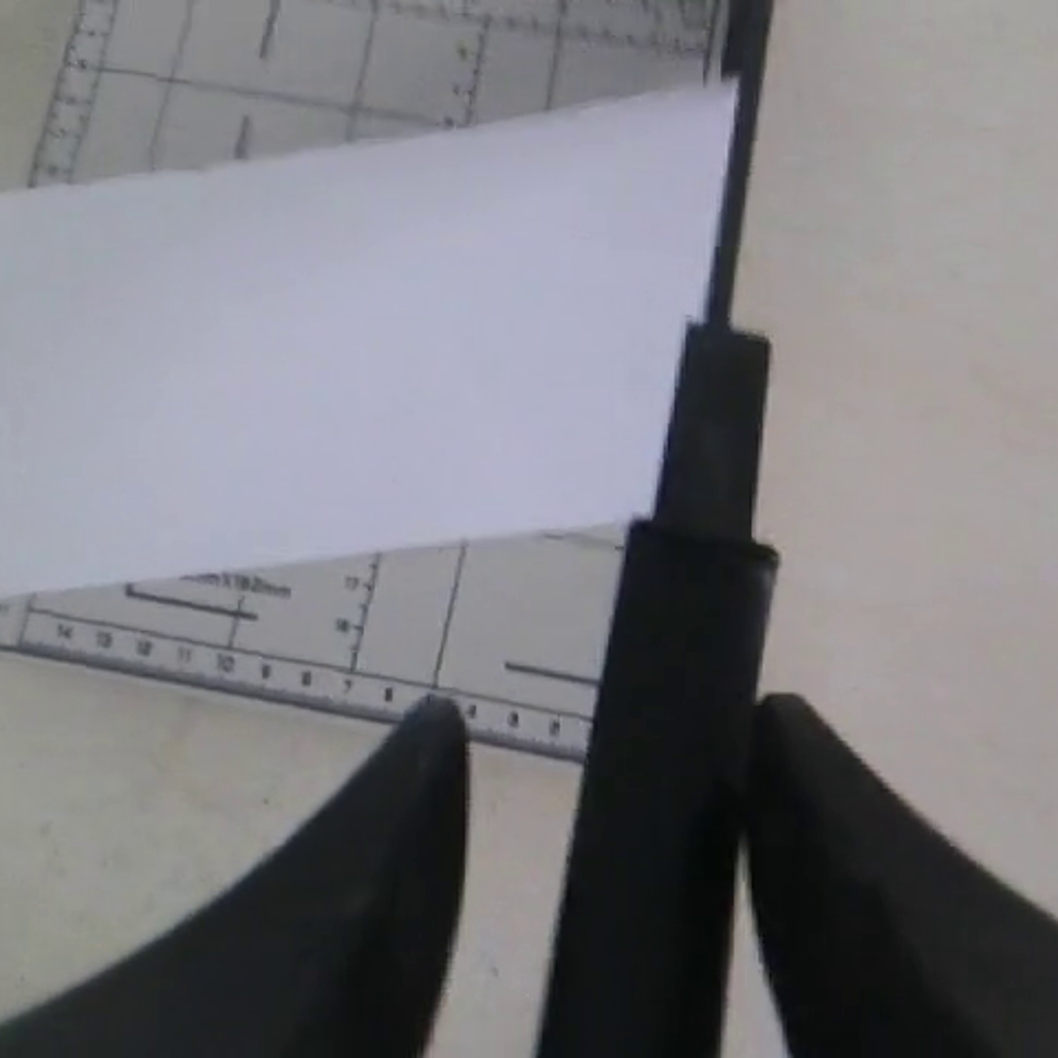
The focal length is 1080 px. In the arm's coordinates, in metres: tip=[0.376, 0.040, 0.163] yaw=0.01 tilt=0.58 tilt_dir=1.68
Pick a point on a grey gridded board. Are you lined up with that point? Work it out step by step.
Grey gridded board: at (170, 82)
Where the gripper would land: (606, 772)
Gap right in the image ≈ -0.122 m
Gap up in the image ≈ 0.168 m
Image right, in the arm's axes = (cos(yaw), sin(yaw)) = (cos(0.01), sin(0.01)) = (1.000, 0.010)
Image up, in the arm's axes = (-sin(yaw), cos(yaw)) = (-0.010, 1.000)
Move = gap right × image right + gap up × image up = -0.122 × (1.000, 0.010) + 0.168 × (-0.010, 1.000) = (-0.124, 0.167) m
New position = tip + move = (0.376, 0.040) + (-0.124, 0.167) = (0.252, 0.207) m
Length of the move = √((-0.124)² + 0.167²) = 0.208 m
Lined up (within 0.02 m)? 0.208 ≥ 0.02, so no
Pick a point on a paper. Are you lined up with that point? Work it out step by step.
Paper: at (378, 347)
Where the gripper would land: (606, 772)
Gap right in the image ≈ -0.065 m
Gap up in the image ≈ 0.096 m
Image right, in the arm's axes = (cos(yaw), sin(yaw)) = (cos(0.01), sin(0.01)) = (1.000, 0.010)
Image up, in the arm's axes = (-sin(yaw), cos(yaw)) = (-0.010, 1.000)
Move = gap right × image right + gap up × image up = -0.065 × (1.000, 0.010) + 0.096 × (-0.010, 1.000) = (-0.066, 0.095) m
New position = tip + move = (0.376, 0.040) + (-0.066, 0.095) = (0.310, 0.135) m
Length of the move = √((-0.066)² + 0.095²) = 0.116 m
Lined up (within 0.02 m)? 0.116 ≥ 0.02, so no
